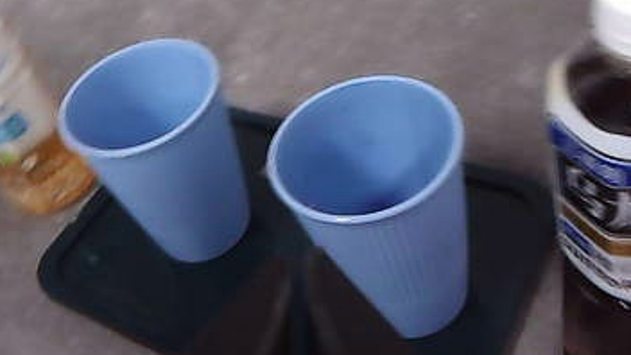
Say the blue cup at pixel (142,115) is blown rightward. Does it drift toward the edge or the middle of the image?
the middle
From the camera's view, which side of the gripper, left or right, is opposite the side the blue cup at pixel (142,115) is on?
right
